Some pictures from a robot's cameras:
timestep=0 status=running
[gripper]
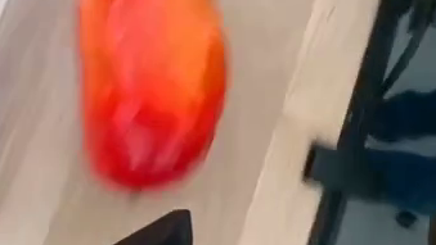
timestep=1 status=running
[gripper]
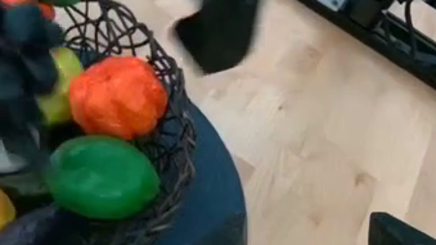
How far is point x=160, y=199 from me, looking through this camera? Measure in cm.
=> approximately 34.8 cm
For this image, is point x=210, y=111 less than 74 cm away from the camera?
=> yep
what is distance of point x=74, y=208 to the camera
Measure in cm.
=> approximately 32.6 cm
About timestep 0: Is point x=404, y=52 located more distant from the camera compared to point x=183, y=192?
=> yep
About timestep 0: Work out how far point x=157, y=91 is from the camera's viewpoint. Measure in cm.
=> approximately 15.4 cm
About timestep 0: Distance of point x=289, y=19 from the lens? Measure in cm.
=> approximately 23.8 cm
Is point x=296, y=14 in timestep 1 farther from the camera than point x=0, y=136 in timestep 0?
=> yep
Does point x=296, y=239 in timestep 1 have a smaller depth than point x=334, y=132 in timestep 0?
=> nope
